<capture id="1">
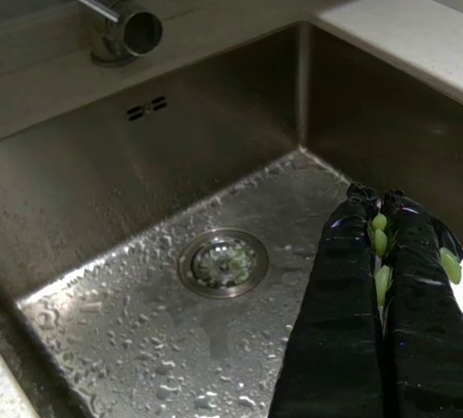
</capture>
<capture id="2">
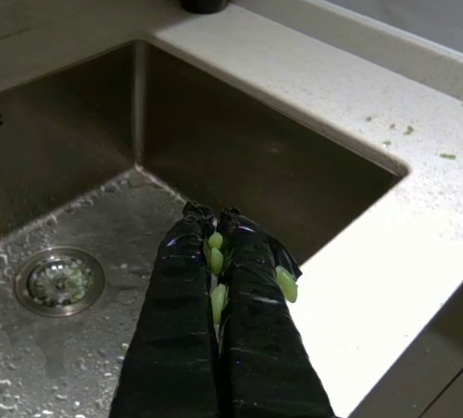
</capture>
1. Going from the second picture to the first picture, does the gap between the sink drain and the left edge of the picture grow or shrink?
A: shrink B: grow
B: grow
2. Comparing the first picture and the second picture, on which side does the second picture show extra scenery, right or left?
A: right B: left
A: right
